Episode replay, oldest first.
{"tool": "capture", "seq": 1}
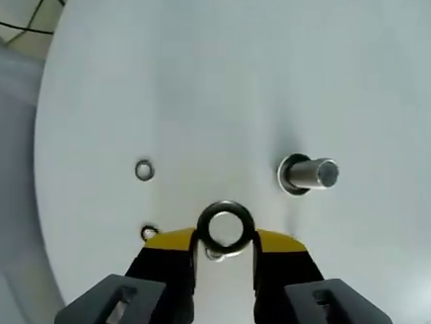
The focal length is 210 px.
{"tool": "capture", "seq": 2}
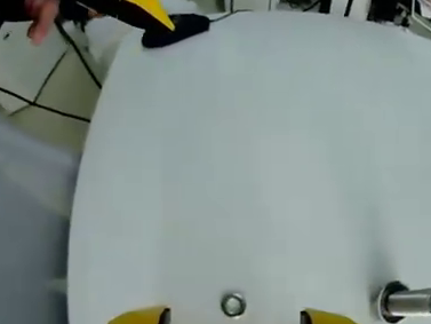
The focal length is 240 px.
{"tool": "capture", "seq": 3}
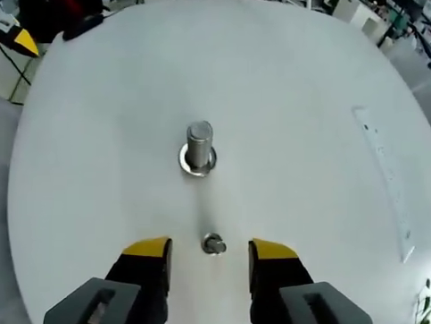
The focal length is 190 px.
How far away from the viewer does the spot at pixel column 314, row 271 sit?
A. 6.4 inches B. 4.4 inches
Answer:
A
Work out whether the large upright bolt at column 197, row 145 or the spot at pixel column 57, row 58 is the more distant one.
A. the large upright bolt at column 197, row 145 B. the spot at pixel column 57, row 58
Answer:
B
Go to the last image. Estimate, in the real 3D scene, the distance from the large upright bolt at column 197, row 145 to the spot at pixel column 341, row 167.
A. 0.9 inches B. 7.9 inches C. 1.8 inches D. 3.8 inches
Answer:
B
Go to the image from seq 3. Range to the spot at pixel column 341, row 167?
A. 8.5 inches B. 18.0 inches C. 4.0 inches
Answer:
A
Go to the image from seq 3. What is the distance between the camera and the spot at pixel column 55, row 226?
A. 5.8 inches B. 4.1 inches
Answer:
A
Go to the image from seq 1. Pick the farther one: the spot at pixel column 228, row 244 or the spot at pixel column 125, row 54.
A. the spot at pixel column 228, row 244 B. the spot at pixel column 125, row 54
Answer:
B
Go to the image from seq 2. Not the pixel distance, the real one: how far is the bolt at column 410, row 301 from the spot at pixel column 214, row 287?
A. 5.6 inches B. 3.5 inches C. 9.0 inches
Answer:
A
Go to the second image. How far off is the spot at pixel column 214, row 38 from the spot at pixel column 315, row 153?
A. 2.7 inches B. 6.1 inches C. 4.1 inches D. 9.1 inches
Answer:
D
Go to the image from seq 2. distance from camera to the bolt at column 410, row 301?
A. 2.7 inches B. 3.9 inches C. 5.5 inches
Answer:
B
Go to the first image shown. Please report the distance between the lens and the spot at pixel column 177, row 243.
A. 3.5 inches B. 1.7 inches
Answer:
A
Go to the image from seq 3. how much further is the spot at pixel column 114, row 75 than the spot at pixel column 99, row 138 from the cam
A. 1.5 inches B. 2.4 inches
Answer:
A
